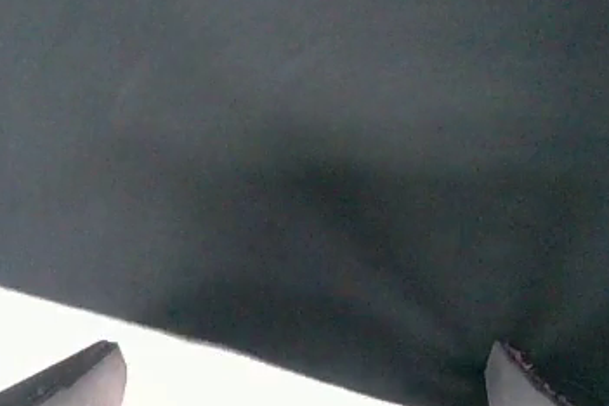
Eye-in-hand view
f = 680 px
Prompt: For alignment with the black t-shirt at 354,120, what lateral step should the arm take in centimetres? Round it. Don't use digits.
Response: right by one centimetre

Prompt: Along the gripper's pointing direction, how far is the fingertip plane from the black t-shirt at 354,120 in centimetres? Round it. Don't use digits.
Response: two centimetres

